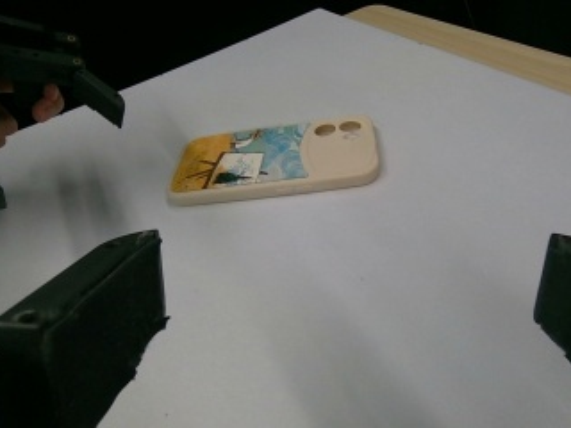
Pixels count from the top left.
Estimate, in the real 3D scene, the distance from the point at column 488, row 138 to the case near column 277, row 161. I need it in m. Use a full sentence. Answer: From the point at column 488, row 138 to the case near column 277, row 161 it is 0.163 meters.
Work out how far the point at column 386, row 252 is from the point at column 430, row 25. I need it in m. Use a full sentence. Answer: The Euclidean distance from the point at column 386, row 252 to the point at column 430, row 25 measures 0.358 meters.
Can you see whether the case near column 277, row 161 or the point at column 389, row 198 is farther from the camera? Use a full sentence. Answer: Comparing how far the case near column 277, row 161 and the point at column 389, row 198 are from the camera, the farther is the case near column 277, row 161.
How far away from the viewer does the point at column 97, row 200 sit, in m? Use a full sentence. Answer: The photo places the point at column 97, row 200 at a depth of 0.348 meters.
